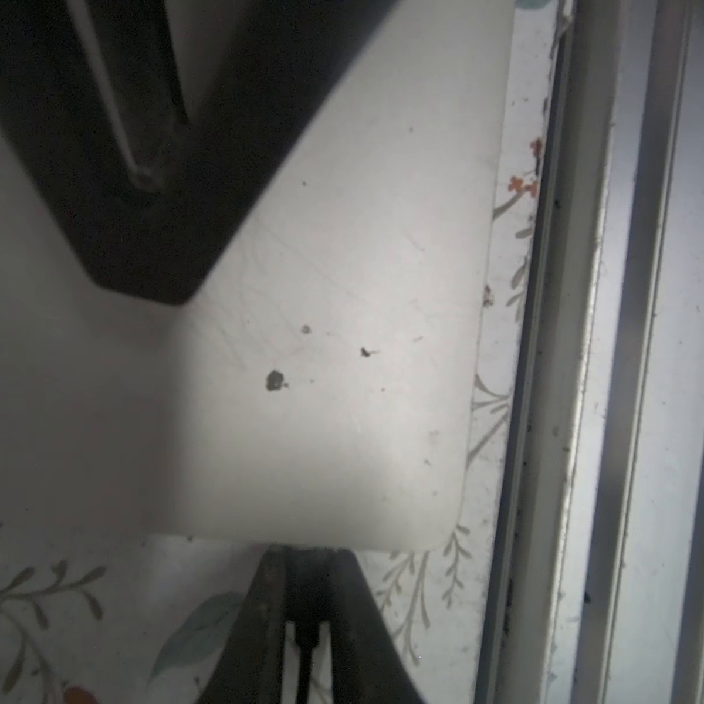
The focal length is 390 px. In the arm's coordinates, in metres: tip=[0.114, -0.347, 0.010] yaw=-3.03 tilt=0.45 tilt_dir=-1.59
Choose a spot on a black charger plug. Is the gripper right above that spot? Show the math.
Black charger plug: pixel (305, 634)
Spot straight below the gripper: (320, 571)
Error right in the picture ≈ -0.004 m
Error up in the picture ≈ 0.006 m, after correcting for the viewing angle (in raw pixels, the point is below the landing spot)
Picture right, in the arm's axes = (cos(yaw), sin(yaw)) = (cos(-3.03), sin(-3.03)) = (-0.994, -0.111)
Picture up, in the arm's axes = (-sin(yaw), cos(yaw)) = (0.111, -0.994)
Move = error right × picture right + error up × picture up = -0.004 × (-0.994, -0.111) + 0.006 × (0.111, -0.994) = (0.005, -0.006) m
Goal = tip + move = (0.114, -0.347) + (0.005, -0.006) = (0.119, -0.353) m
Distance to move = √(0.005² + (-0.006)²) = 0.008 m
Lined up (within 0.02 m)? 0.008 < 0.02, so yes
